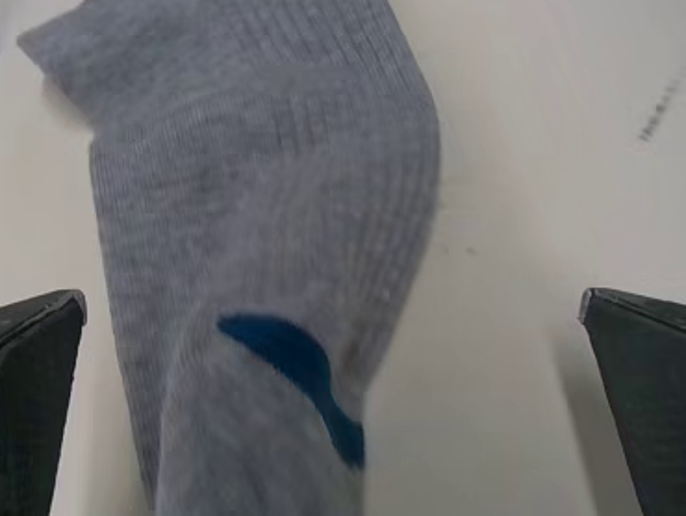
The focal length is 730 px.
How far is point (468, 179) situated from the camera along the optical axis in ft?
0.469

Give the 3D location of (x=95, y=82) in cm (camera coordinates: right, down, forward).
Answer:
(-6.2, -4.4, 17.8)

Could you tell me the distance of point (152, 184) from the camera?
150 millimetres

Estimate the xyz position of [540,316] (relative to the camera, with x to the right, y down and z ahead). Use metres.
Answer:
(0.033, 0.010, 0.126)

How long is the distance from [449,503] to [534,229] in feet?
0.169

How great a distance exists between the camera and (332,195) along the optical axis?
0.130 m

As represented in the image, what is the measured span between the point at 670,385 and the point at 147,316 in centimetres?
8.8

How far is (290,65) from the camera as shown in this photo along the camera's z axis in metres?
0.146

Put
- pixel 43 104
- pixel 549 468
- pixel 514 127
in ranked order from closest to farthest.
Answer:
pixel 549 468
pixel 514 127
pixel 43 104

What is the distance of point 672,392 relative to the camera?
0.084m

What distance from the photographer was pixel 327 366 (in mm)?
118

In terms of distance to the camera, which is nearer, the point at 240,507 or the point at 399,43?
the point at 240,507

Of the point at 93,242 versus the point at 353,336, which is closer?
the point at 353,336

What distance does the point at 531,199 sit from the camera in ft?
0.454

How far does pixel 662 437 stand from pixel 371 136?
0.072m

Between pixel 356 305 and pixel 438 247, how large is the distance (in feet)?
0.068

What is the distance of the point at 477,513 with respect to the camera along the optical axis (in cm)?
11.0

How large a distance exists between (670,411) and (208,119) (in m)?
0.102

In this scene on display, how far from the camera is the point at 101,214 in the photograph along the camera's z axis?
0.507 ft

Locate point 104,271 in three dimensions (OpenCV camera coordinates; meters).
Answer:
(-0.049, 0.003, 0.147)

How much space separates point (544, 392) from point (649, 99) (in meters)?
0.065

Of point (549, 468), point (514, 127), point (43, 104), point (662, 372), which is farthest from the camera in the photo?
point (43, 104)

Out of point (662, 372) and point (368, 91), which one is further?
point (368, 91)
